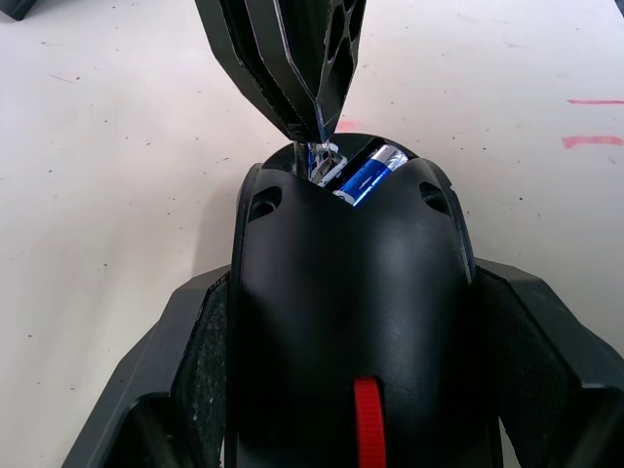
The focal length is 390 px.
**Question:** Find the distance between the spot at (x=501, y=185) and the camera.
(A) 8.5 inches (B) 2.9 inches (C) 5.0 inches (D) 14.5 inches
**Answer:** C

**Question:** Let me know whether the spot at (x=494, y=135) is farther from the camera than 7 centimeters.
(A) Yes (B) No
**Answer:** A

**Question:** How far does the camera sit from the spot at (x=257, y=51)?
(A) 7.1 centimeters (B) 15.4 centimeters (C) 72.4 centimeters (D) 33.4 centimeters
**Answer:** A

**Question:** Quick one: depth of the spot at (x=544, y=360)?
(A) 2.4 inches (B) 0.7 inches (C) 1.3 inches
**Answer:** A

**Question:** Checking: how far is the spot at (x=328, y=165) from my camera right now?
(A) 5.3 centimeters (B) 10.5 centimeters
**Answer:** B

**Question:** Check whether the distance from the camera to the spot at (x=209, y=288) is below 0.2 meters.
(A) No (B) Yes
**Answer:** B

